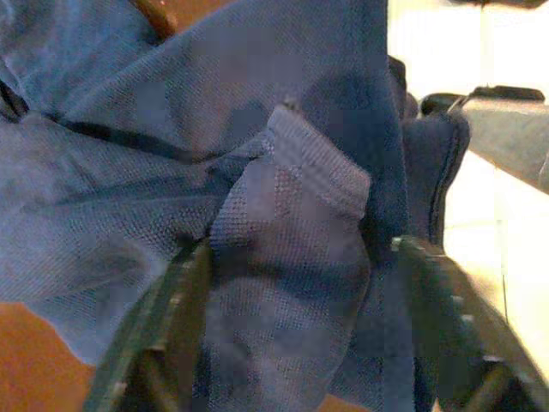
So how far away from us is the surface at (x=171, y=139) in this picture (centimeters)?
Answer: 12.9 cm
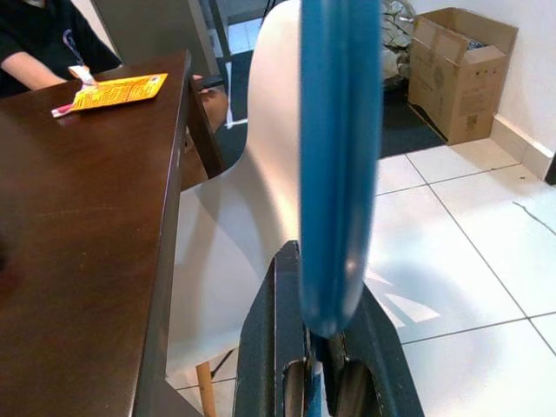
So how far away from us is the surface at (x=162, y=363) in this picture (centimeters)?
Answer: 24.3 cm
